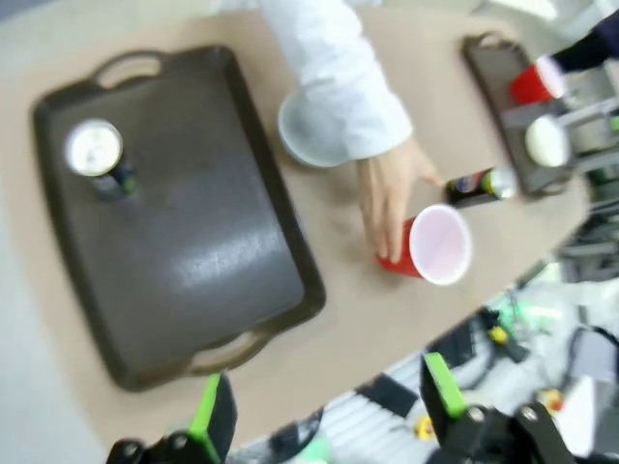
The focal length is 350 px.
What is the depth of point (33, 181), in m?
0.340
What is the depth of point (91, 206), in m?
0.372
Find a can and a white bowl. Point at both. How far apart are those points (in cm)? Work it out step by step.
Can: pixel (95, 157), depth ≈ 27.4 cm
White bowl: pixel (310, 134), depth ≈ 48.1 cm
Offset in the image plane ≈ 21.3 cm
Depth offset = 48.1 − 27.4 = 20.7 cm
Straight-line distance = √(offset in the image plane² + depth offset²) = √(21.3² + 20.7²) = 29.7 cm
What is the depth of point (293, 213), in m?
0.452
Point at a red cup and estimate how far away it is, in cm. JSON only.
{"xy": [543, 82], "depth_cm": 54.9}
